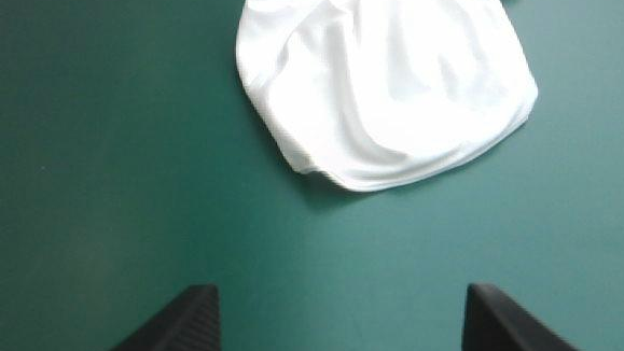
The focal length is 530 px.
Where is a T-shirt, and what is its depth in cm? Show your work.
Position in the image: (385, 68)
Endpoints: (238, 71), (529, 71)
Span in the image = 529 - 238 = 291 px
Actual span ≈ 22.2 cm
Distance from the camera = focal length × actual span / span in the image = 530 × 22.2 / 291 = 40.4 cm
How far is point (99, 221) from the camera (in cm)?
31.6
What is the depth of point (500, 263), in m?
0.312
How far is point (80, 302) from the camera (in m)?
0.283
